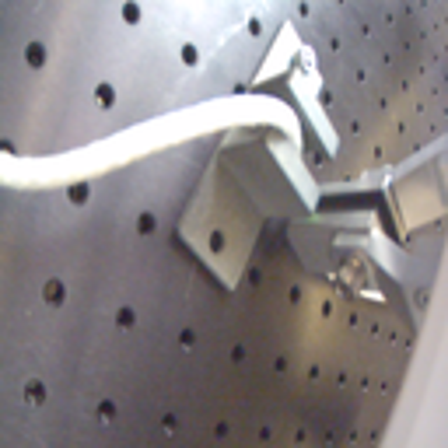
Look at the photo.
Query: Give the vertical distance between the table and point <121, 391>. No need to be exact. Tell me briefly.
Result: It's 0.00m up.
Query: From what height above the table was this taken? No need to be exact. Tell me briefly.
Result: It's 0.11m up.
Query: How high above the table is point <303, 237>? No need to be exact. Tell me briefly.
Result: Its height is 0.02m.
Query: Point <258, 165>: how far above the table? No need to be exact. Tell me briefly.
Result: Its height is 0.02m.
